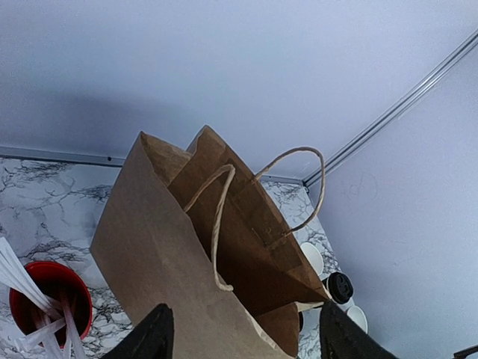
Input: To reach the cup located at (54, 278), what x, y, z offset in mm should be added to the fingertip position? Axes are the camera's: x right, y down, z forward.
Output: (-269, 80, 177)
